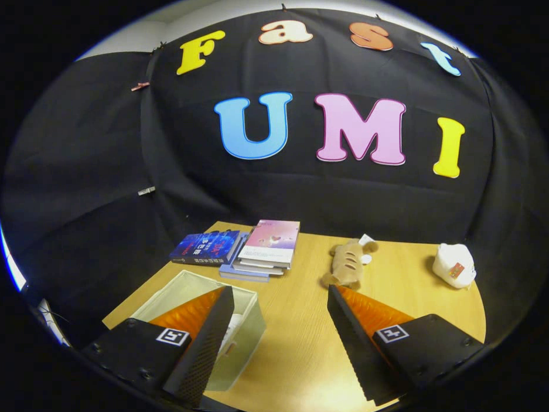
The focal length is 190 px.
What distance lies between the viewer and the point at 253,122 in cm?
69.8

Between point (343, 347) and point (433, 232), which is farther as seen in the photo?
point (433, 232)

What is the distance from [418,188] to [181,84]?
1211 mm

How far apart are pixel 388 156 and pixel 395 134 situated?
0.352ft

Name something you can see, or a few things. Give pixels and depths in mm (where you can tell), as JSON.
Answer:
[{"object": "brown plush toy", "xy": [347, 264], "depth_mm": 510}, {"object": "dark blue book", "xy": [207, 247], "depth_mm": 659}, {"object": "white plush", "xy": [454, 264]}, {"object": "wooden table", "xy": [300, 348], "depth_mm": 313}]

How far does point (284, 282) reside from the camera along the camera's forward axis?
21.25 inches

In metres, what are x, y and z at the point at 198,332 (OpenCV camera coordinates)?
(-0.041, 0.074, 0.073)

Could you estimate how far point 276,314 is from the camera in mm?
426

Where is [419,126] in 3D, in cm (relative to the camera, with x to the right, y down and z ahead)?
(55.0, -36.6, 52.1)

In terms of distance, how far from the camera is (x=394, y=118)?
0.54 m

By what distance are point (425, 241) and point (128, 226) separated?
145.7 cm

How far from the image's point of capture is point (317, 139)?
0.66 meters

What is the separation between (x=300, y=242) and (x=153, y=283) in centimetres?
59.6

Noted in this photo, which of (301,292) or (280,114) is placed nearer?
(301,292)

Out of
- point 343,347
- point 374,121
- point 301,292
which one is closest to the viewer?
point 343,347

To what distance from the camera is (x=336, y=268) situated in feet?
1.68

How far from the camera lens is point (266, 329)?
0.38 metres

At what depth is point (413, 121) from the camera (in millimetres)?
520
